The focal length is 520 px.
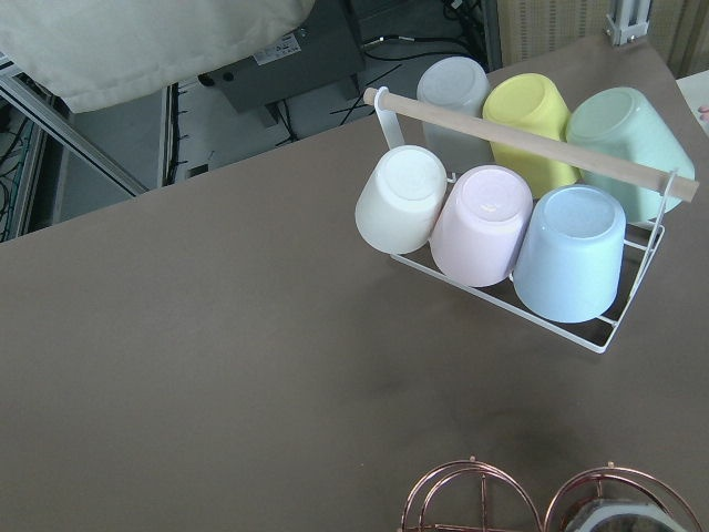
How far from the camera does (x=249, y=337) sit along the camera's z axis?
1.879 ft

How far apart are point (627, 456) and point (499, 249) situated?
0.203 meters

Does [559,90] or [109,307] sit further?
[109,307]

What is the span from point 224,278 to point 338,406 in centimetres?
21.5

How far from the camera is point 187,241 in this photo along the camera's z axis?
65.9cm

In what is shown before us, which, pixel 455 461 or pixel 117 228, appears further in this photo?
pixel 117 228

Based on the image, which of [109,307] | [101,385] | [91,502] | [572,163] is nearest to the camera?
[572,163]

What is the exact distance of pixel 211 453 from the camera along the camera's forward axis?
1.735ft

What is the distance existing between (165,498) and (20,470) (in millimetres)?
204

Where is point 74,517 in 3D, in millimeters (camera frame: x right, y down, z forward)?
(-298, 264, 545)

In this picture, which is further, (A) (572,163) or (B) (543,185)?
(B) (543,185)

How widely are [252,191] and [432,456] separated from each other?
389 mm

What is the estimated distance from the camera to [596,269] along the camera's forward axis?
35.6 cm

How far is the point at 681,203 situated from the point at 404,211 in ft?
0.928

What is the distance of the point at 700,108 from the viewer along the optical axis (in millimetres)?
595

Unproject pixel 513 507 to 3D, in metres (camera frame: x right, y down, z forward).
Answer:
(0.132, 0.198, 0.429)

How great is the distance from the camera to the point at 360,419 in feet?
1.633

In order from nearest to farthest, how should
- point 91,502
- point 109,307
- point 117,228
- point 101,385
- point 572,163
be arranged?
point 572,163 → point 91,502 → point 101,385 → point 109,307 → point 117,228

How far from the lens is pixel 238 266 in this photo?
617mm

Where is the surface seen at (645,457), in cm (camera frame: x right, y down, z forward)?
(23.5, 15.2, 41.5)

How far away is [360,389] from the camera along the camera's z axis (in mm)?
510

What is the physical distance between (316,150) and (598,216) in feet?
1.294

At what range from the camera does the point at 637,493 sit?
1.334 ft
